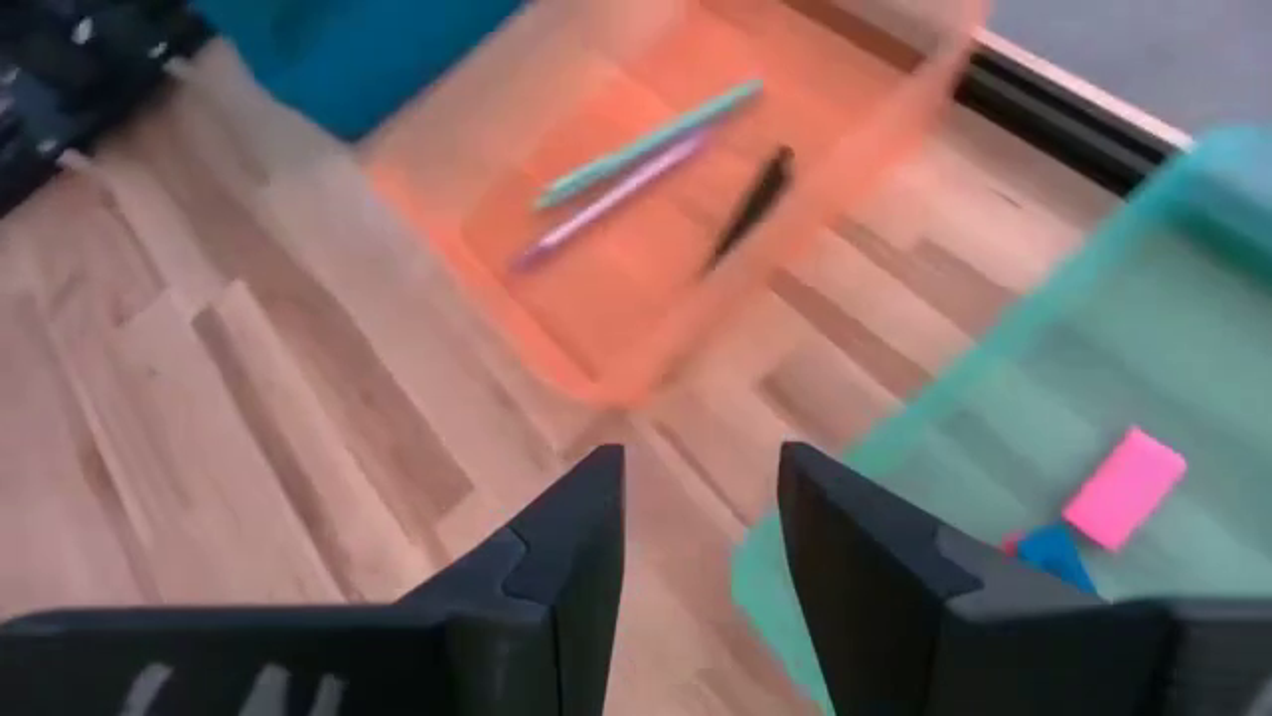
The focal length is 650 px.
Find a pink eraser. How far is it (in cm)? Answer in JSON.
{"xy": [1137, 476], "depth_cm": 25.5}
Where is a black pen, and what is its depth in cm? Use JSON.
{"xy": [776, 176], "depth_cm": 34.4}
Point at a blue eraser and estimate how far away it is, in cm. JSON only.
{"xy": [1048, 547], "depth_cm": 24.6}
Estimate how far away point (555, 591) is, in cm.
6.0
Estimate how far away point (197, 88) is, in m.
0.500
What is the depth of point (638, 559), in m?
0.299
